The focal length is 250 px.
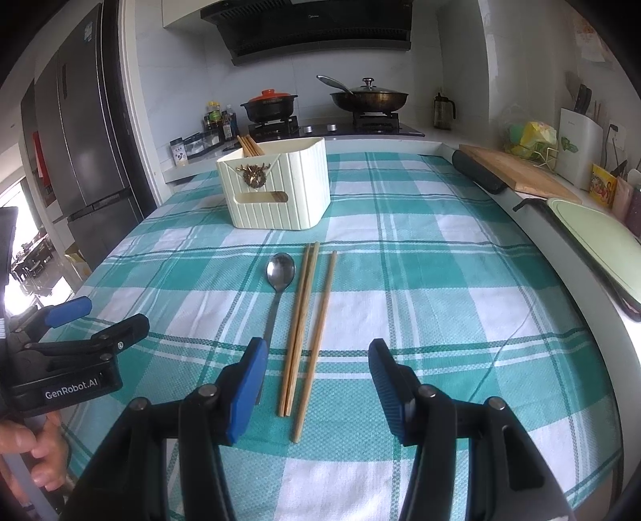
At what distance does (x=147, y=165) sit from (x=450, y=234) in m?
0.990

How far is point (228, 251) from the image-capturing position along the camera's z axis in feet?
1.180

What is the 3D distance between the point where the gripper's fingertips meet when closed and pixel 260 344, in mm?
33

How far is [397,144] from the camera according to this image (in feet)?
2.166

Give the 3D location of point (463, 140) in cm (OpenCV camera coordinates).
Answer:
(54.0, -50.3, 68.4)

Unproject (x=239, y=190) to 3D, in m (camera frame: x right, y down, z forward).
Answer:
(-0.121, -0.138, 0.360)

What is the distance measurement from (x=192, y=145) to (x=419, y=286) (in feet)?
3.361

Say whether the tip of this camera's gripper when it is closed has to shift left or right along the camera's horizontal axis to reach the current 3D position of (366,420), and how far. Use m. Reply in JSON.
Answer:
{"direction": "right", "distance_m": 0.037}

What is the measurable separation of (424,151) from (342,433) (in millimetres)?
789

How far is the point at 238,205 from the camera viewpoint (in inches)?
14.94

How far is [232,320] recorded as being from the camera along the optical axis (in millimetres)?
253

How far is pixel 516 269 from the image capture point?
0.257 m

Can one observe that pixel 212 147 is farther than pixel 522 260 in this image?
Yes

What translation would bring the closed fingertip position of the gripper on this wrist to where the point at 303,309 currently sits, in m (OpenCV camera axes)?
(-0.014, -0.004, 0.120)

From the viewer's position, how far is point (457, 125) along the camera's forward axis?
33.30 inches

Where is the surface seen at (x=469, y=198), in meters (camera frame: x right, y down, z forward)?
(0.317, -0.162, 0.421)

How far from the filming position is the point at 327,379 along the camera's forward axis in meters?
0.193

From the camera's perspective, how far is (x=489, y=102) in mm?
542

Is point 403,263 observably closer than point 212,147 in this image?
Yes

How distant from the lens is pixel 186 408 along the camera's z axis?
0.064m

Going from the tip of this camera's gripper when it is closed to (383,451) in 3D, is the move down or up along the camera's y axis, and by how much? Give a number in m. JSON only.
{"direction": "down", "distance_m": 0.088}

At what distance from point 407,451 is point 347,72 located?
1.403 meters

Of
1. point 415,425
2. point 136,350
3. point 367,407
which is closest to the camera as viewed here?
point 415,425

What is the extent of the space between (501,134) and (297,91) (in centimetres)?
98.7

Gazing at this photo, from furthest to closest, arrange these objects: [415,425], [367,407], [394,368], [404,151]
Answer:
[404,151], [367,407], [394,368], [415,425]

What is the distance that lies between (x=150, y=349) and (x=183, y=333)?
4.9 centimetres

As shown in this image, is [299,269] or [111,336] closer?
[111,336]
